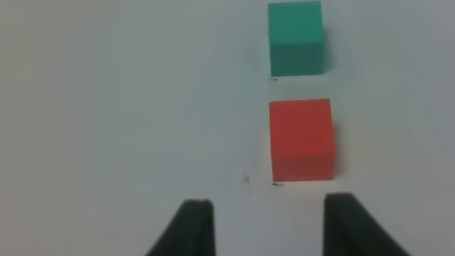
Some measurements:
the teal cube at (296, 28) left/right of gripper:
Right.
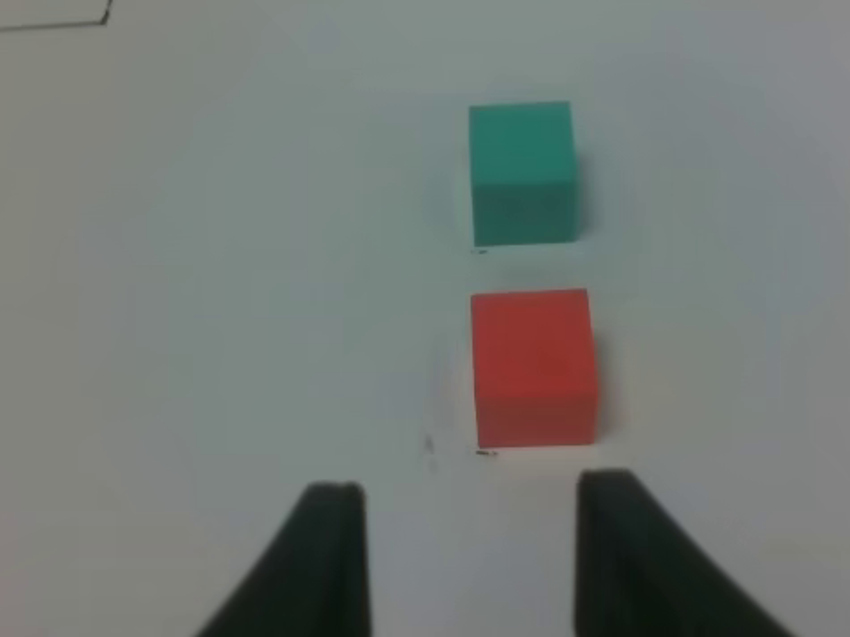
the teal cube at (523, 156) left/right of gripper:
Right.
